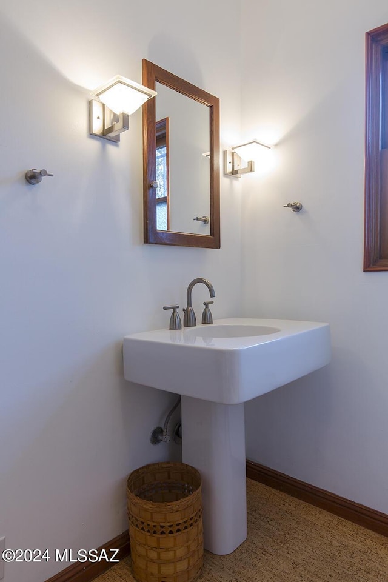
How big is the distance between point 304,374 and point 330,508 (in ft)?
2.32

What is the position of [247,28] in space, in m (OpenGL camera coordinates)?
(0.26, 1.30, -1.96)

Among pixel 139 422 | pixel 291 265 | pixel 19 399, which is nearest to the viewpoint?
pixel 19 399

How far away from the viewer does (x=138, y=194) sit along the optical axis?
4.96 feet

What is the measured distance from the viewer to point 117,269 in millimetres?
1446

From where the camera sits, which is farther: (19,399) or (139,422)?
(139,422)

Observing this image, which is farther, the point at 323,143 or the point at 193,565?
the point at 323,143

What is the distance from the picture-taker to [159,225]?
5.12ft

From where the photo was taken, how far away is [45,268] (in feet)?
4.05

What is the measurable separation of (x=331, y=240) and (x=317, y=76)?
2.35 feet

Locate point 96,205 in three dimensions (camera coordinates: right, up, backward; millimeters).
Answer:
(-339, 299, -1376)

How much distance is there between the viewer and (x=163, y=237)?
1.57m

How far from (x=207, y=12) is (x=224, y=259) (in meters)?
1.12

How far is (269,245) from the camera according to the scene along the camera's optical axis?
1.91m

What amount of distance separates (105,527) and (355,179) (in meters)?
1.63

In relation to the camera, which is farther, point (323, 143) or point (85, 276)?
point (323, 143)

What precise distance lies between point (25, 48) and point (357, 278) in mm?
1412

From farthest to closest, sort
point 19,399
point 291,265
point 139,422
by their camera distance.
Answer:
point 291,265 > point 139,422 > point 19,399

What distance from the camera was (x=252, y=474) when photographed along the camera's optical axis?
1.98 metres

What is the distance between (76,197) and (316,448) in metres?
1.44

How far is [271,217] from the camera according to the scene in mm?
1896

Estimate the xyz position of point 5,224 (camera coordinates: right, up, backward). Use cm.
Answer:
(-54, 19, -114)

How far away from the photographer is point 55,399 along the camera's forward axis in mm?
1270
